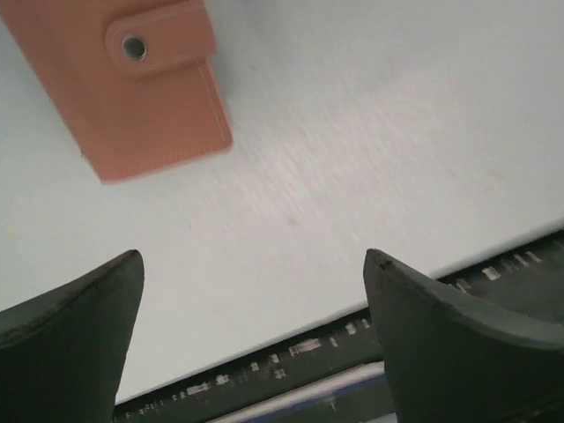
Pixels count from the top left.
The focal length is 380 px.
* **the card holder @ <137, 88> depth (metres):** 0.156
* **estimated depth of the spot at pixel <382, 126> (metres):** 0.199
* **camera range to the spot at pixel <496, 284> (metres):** 0.260
